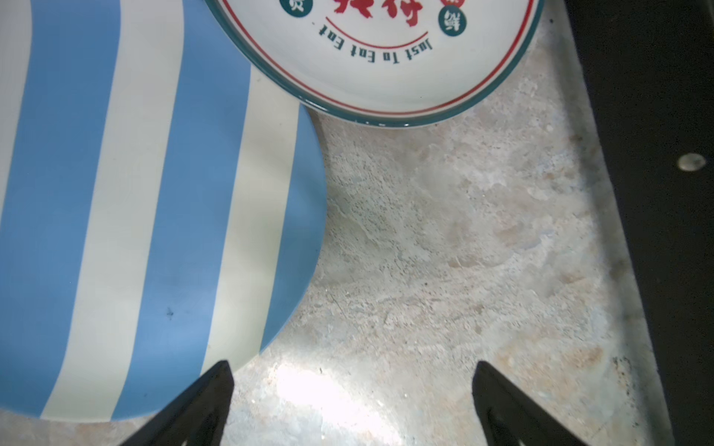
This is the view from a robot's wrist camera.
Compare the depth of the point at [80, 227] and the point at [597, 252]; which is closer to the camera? point at [80, 227]
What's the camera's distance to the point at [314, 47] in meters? 0.142
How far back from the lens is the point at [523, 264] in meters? 0.173
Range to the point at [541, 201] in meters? 0.175
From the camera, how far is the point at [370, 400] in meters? 0.155
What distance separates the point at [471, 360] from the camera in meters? 0.166
